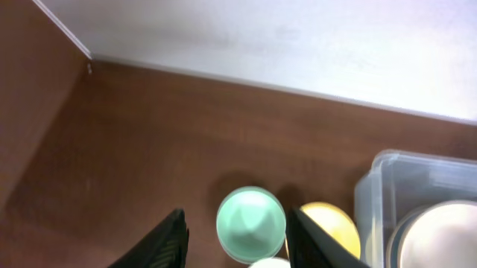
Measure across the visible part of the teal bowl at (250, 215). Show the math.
Real size ≈ 12.4 cm
Edges: (218, 234), (284, 213)
Size in the image = √((284 − 218)² + (234 − 213)²) = 69 px
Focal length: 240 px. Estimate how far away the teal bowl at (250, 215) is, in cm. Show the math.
Depth = focal length × real size ÷ size in the image = 240 × 12.4 ÷ 69 = 43.1 cm
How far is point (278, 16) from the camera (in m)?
0.384
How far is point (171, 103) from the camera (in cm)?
58.5
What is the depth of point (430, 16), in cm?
31.7
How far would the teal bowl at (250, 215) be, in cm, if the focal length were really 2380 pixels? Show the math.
Depth = focal length × real size ÷ size in the image = 2380 × 12.4 ÷ 69 = 427.7 cm
